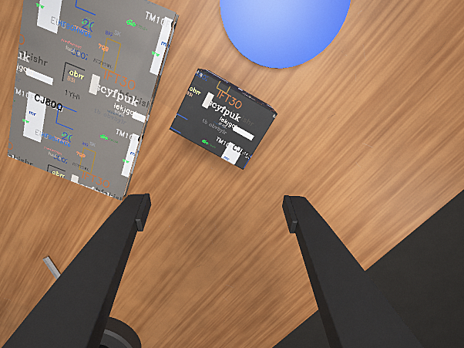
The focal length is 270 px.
The book near 87,82 is positioned to the gripper's left.
The distance between the lens and the driver bit near 52,266 is 31 centimetres.
The side of the gripper that the coaster near 283,21 is on is the right.
The TCP must translate sideways to align with point 102,101, by 10 centimetres left.
Counting only the direction the gripper points, the box near 223,118 is ahead of the jaw tips by 8 centimetres.
